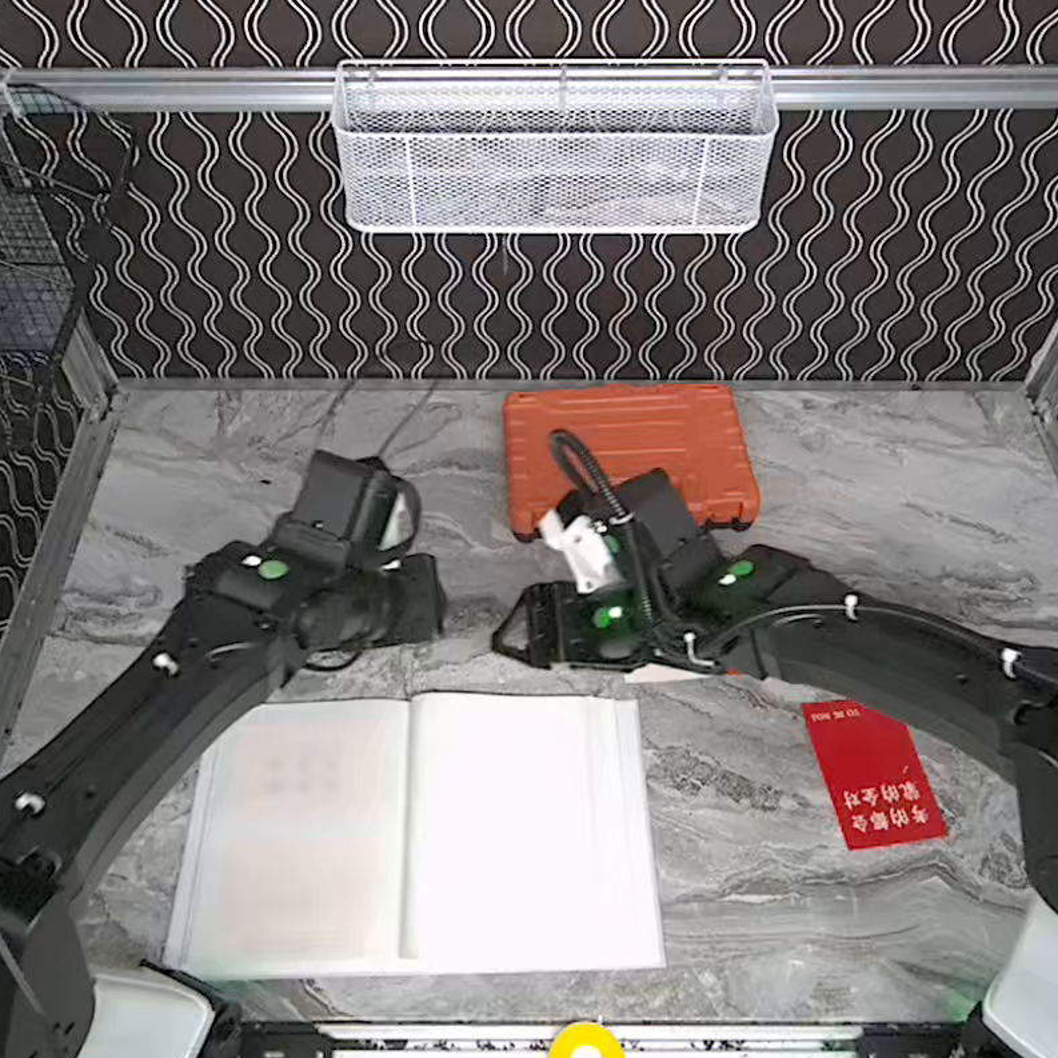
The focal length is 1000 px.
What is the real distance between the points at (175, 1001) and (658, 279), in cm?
87.2
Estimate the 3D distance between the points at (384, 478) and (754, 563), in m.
0.254
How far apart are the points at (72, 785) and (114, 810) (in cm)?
2.3
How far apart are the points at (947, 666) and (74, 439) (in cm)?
107.6
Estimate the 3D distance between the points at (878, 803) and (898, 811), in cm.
1.8
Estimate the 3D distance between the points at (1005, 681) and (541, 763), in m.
0.490
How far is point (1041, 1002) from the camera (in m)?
0.609
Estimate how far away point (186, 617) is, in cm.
56.0
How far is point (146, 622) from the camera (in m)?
1.025
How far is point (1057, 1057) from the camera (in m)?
0.624
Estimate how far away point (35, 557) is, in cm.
113.8
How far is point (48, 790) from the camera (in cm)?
45.8
